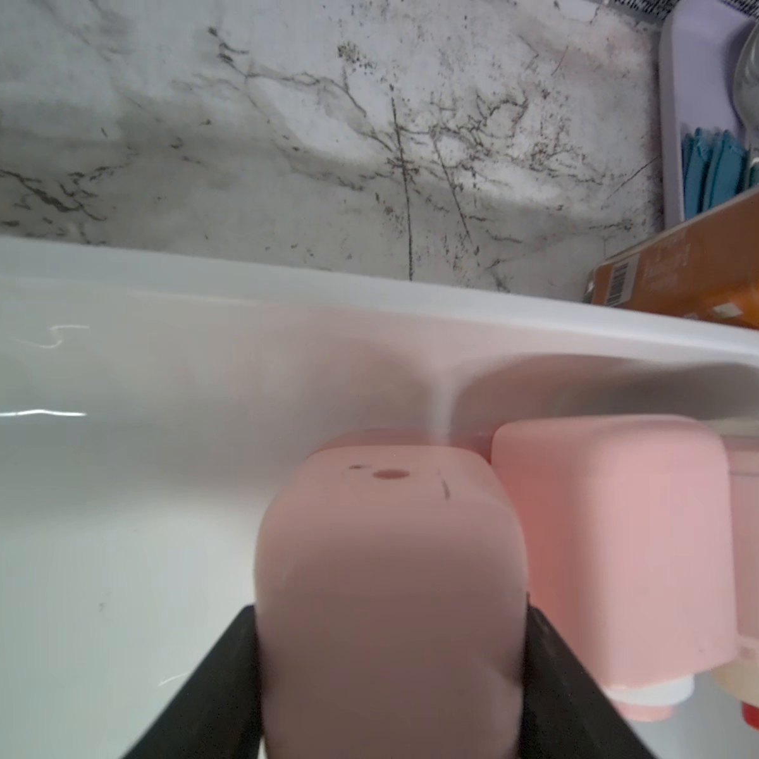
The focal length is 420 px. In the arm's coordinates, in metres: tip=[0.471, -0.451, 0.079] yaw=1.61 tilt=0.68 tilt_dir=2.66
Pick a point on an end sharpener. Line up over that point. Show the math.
End sharpener: at (388, 558)
Spot straight below the gripper: (382, 625)
Offset right in the image ≈ -0.009 m
Offset up in the image ≈ 0.021 m
Image right, in the arm's axes = (cos(yaw), sin(yaw)) = (cos(1.61), sin(1.61)) = (-0.039, 0.999)
Image up, in the arm's axes = (-sin(yaw), cos(yaw)) = (-0.999, -0.039)
Move = offset right · image right + offset up · image up = -0.009 · (-0.039, 0.999) + 0.021 · (-0.999, -0.039) = (-0.021, -0.010) m
Target = tip + move = (0.471, -0.451) + (-0.021, -0.010) = (0.450, -0.461) m
Distance to move = √((-0.021)² + (-0.010)²) = 0.023 m
Already lined up (within 0.02 m)? 0.023 ≥ 0.02, so no
